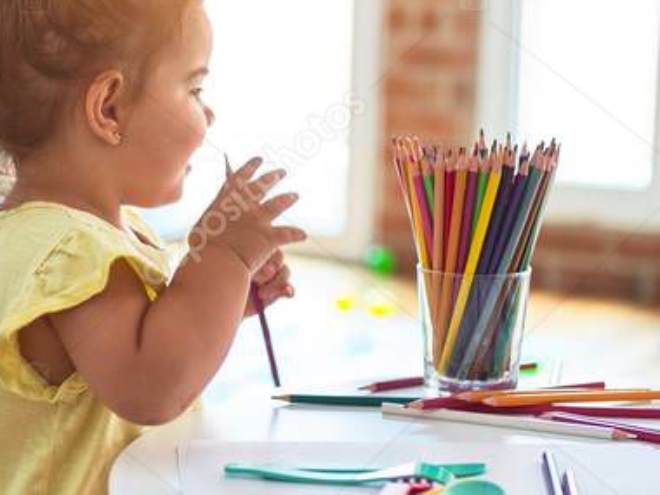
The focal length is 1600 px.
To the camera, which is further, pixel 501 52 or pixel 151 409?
pixel 501 52

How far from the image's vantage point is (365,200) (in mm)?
4477

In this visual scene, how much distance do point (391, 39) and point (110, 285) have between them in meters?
3.44

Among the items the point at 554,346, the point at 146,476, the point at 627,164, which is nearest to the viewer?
the point at 146,476

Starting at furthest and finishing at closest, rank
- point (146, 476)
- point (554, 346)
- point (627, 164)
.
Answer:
point (627, 164) > point (554, 346) > point (146, 476)

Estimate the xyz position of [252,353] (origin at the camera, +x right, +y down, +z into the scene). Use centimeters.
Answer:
(-16, 22, 338)

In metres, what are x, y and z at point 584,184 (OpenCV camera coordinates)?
(0.65, -0.16, 4.22)

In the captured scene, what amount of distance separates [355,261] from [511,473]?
11.4ft

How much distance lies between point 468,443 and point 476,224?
0.16 m

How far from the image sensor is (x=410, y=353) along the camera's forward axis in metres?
3.38

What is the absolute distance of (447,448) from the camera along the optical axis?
1.04 m

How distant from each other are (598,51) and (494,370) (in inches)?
120

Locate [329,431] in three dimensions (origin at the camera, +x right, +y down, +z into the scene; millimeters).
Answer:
(-1, 124, 1086)

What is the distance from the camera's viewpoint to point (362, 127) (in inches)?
177

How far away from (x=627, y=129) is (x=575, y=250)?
1.11 ft

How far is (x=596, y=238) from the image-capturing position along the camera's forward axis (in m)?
4.21

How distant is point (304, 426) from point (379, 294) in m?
2.95

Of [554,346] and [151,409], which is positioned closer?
[151,409]

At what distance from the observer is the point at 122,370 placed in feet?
3.20

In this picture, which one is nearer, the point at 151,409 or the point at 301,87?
the point at 151,409

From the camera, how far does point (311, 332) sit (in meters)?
3.54

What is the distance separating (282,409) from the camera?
115 centimetres

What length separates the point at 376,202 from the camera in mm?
4488
